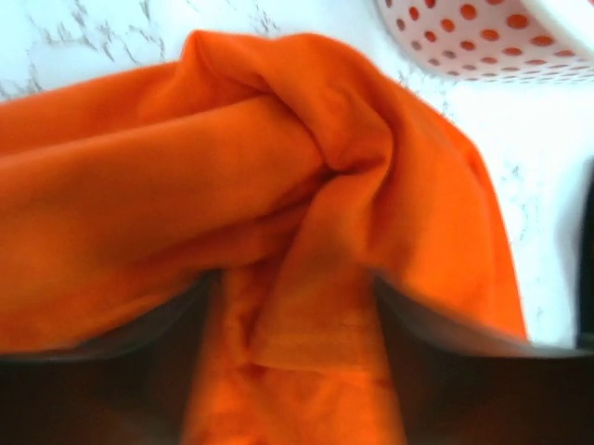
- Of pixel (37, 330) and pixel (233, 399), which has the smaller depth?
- Pixel (37, 330) is in front.
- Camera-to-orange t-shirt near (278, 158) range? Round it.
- About 5 in.
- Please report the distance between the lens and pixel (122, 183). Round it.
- I'd estimate 4 in.
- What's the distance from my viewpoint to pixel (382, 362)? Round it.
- Pixel (382, 362) sits about 5 in away.
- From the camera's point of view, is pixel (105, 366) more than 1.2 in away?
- Yes.
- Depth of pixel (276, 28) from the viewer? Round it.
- Depth: 6 in.
